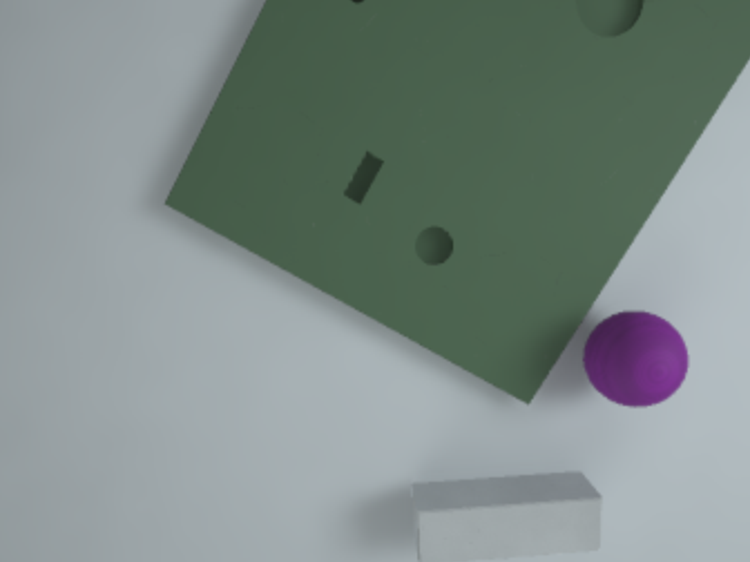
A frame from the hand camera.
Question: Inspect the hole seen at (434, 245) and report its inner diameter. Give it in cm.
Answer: 1.7 cm

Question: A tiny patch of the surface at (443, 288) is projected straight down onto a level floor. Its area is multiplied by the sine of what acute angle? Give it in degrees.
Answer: 90 degrees

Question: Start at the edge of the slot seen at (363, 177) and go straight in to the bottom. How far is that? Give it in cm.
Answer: 0.8 cm

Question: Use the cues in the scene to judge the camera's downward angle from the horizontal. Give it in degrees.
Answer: 83 degrees

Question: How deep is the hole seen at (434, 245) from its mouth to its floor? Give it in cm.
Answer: 0.6 cm

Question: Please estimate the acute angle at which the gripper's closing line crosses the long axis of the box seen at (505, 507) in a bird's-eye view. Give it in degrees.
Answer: 3 degrees

